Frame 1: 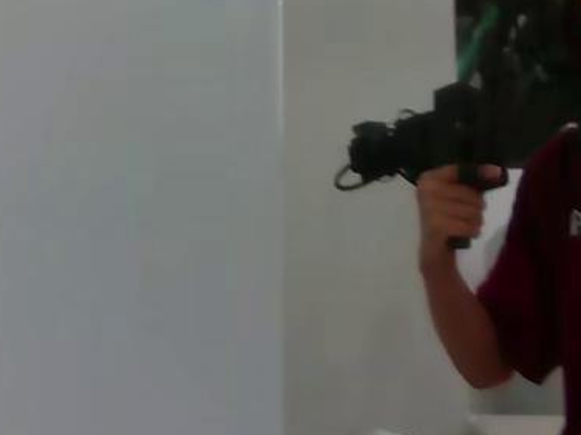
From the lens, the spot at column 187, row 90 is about 0.835 m away.
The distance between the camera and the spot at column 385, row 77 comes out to 1.825 m.
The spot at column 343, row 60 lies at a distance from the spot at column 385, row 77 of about 0.086 m.
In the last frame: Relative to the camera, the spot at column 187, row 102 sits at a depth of 0.833 m.
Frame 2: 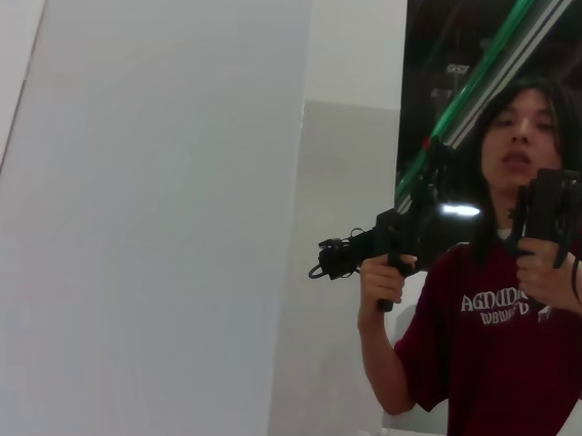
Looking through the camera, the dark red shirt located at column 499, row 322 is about 1.043 m away.
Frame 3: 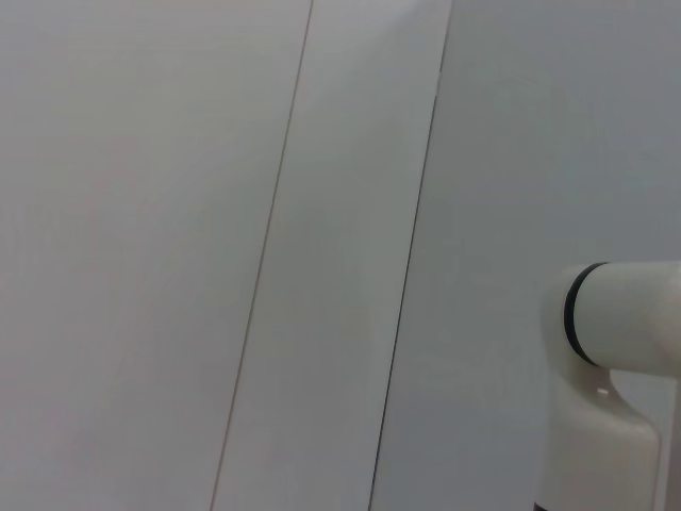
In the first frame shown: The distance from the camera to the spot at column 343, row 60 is 1.826 m.
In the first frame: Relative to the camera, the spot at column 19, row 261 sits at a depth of 0.795 m.
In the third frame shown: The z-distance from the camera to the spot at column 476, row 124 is 1.006 m.
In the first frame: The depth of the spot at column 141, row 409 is 0.785 m.
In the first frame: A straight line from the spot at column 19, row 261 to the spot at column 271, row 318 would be 0.222 m long.
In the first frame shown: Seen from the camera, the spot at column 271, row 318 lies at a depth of 0.809 m.
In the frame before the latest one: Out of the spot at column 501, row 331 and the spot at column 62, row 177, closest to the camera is the spot at column 62, row 177.
